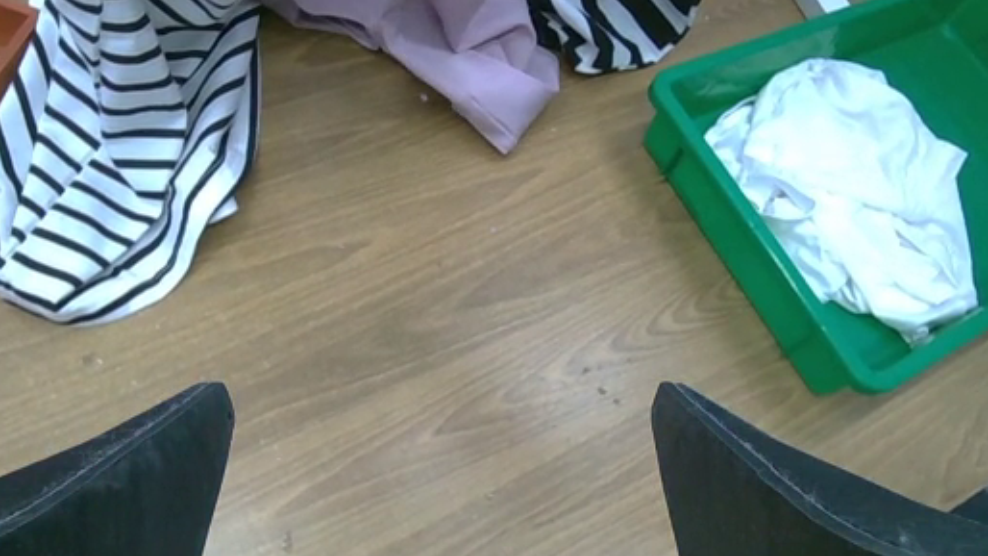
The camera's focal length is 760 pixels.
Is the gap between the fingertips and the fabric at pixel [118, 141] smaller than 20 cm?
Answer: no
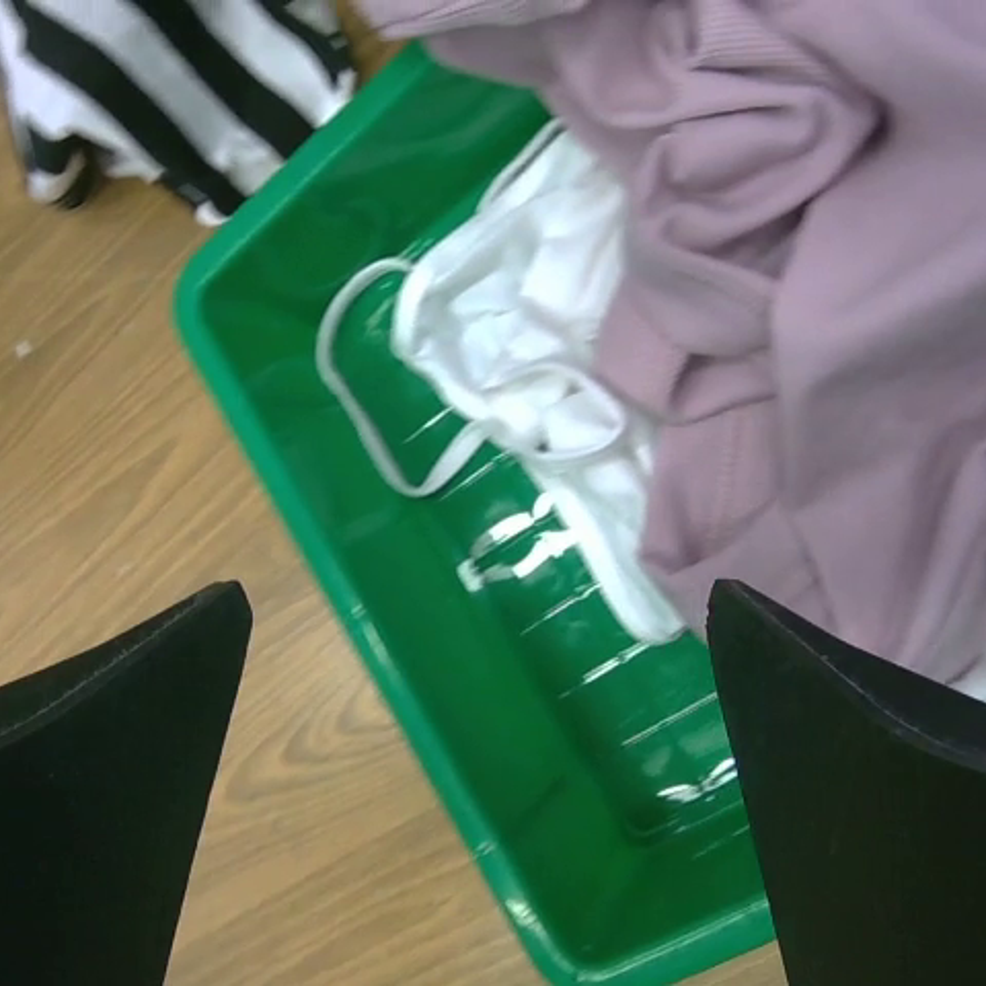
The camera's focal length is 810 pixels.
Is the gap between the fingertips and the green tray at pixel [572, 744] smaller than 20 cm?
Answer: yes
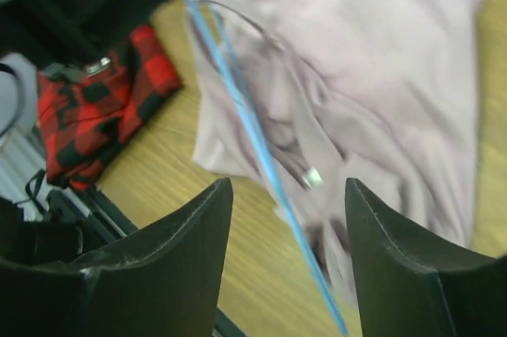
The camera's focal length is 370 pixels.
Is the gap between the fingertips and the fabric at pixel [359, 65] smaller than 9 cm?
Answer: no
